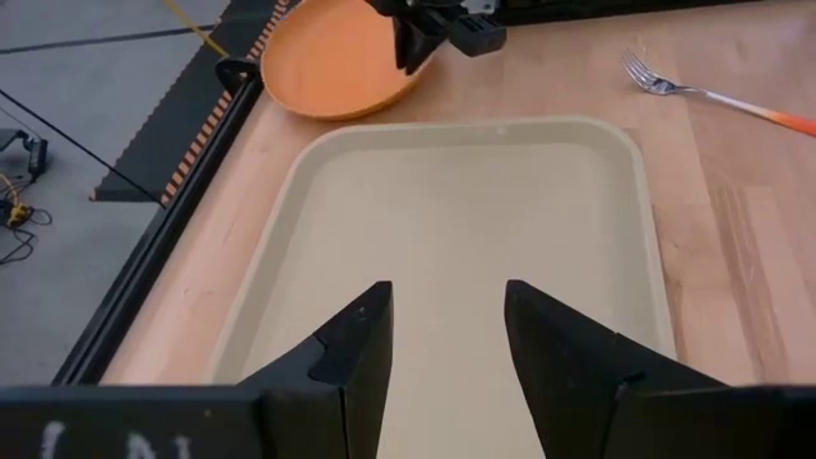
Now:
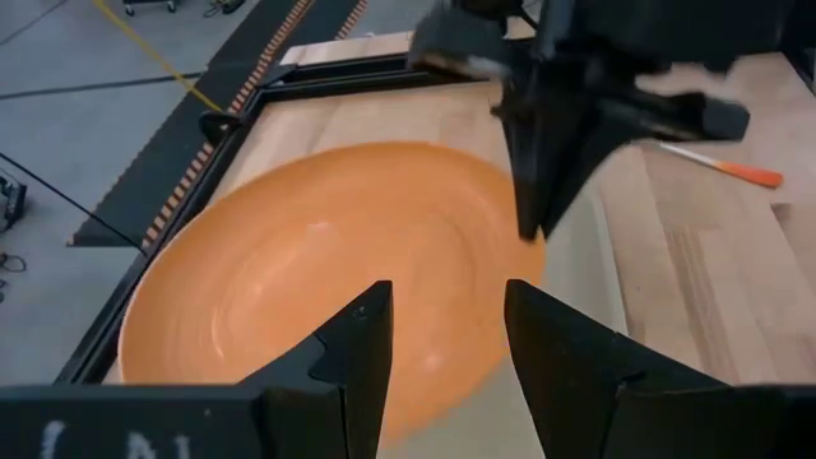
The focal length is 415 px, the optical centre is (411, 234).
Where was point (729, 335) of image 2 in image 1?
[775, 297]
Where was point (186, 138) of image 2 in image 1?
[201, 94]
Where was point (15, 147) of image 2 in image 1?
[35, 101]
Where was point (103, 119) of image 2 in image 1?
[119, 73]
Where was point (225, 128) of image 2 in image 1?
[243, 75]
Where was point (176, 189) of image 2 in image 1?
[192, 144]
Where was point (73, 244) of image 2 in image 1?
[95, 198]
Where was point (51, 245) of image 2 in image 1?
[74, 199]
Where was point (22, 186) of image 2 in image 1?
[43, 141]
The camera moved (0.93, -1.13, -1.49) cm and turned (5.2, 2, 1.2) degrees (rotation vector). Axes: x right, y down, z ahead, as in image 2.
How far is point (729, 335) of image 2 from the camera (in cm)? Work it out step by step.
In image 1: (775, 297)
Lens distortion: small
Without the rotation = (775, 297) rotated by (-5.2, -2, -1.2) degrees = (758, 326)
Parallax in x = 758 - 729 = 29 px
Pixels from centre = 758 - 411 = 347 px
Depth = (focal length * move right - pixels from centre * move ahead) / parallax = (415 * 0.93 - 347 * (-1.49)) / 29 = (385.95 - (-517.03)) / 29 = 902.98 / 29 = 31.1 cm
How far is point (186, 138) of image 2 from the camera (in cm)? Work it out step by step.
In image 1: (201, 94)
Lens distortion: small
Without the rotation = (201, 94) rotated by (-5.2, -2, -1.2) degrees = (186, 137)
Parallax in y = 137 - 138 = -1 px, too small to triangulate
Estimated depth ~ 252.5 cm
